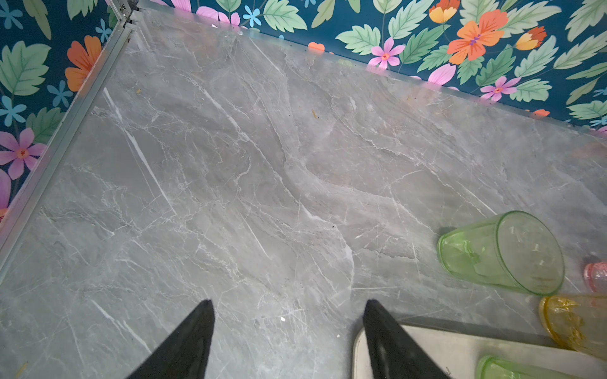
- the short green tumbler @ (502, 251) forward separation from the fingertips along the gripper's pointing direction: 11.0 centimetres
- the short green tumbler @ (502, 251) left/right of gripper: right
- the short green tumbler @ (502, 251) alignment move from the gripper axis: 22.5 centimetres right / 6.6 centimetres down
